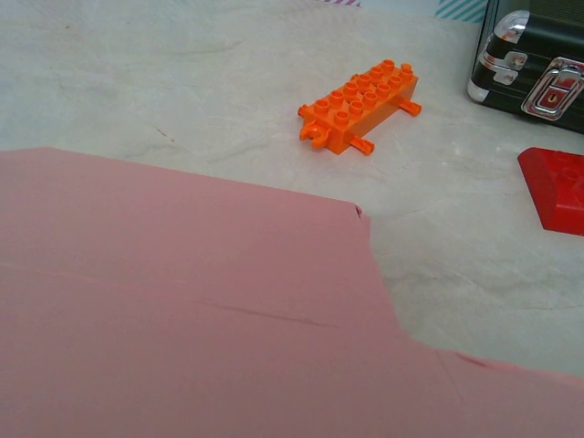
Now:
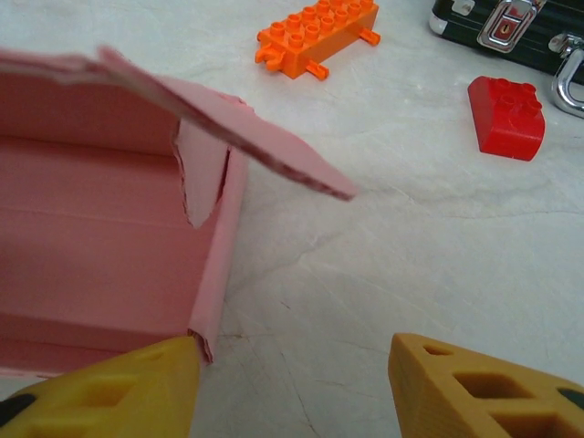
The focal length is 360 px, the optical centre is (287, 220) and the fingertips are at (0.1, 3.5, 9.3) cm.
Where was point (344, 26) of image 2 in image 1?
[386, 99]
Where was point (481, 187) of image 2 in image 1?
[552, 271]
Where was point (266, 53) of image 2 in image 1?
[311, 130]
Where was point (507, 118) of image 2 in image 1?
[572, 193]
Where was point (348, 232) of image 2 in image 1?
[416, 330]
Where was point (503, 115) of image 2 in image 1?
[567, 190]
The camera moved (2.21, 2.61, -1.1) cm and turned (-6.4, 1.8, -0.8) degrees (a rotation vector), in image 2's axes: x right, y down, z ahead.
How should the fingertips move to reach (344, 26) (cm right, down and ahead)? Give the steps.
Match in image 1: (386, 99)
Lens distortion: small
Corrected for the turn = (386, 99) rotated by (6.4, -1.8, 0.8) degrees = (380, 55)
Disparity in x = 380 - 344 = 36 px
Pixels from centre = 380 - 287 = 93 px
Depth = (focal length * move right - pixels from centre * move ahead) / disparity = (360 * 2.21 - 93 * (-1.1)) / 36 = (795.6 - (-102.3)) / 36 = 897.9 / 36 = 24.9 cm
Right of the camera ≈ 4.0 cm
Down from the camera ≈ -13.6 cm
Offset = (right, down, depth) - fingertips = (4.0, -13.6, 24.9) - (0.1, 3.5, 9.3) = (3.9, -17.1, 15.6) cm
Would the fingertips close on that exact spot? no
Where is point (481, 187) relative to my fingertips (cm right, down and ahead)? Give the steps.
Match in image 1: (552, 271)
Lens distortion: small
Corrected for the turn = (552, 271) rotated by (6.4, -1.8, 0.8) degrees = (532, 233)
Disparity in x = 532 - 481 = 51 px
Pixels from centre = 532 - 287 = 245 px
Depth = (focal length * move right - pixels from centre * move ahead) / disparity = (360 * 2.21 - 245 * (-1.1)) / 51 = (795.6 - (-269.5)) / 51 = 1065.1 / 51 = 20.9 cm
Right of the camera = (x - centre x) * depth / focal length = (481 - 287) * 20.9 / 360 = 11.3 cm
Down from the camera = (y - centre y) * depth / focal length = (187 - 220) * 20.9 / 360 = -1.9 cm
Offset = (right, down, depth) - fingertips = (11.3, -1.9, 20.9) - (0.1, 3.5, 9.3) = (11.2, -5.4, 11.6) cm
Would the fingertips close on that exact spot? no
